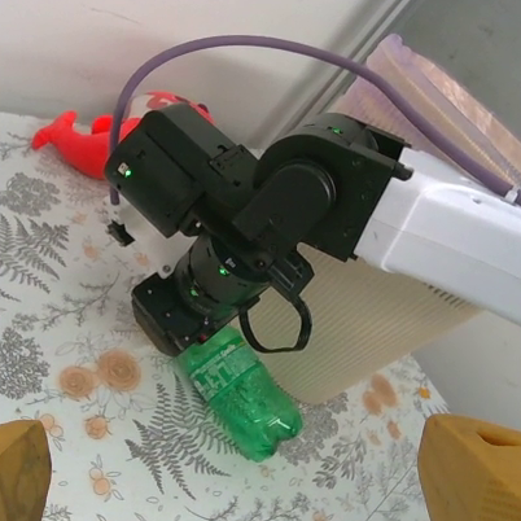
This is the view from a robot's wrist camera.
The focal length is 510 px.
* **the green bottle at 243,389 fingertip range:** 35.4 centimeters
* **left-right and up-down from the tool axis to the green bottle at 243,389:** 1.1 centimeters to the right and 22.1 centimeters down
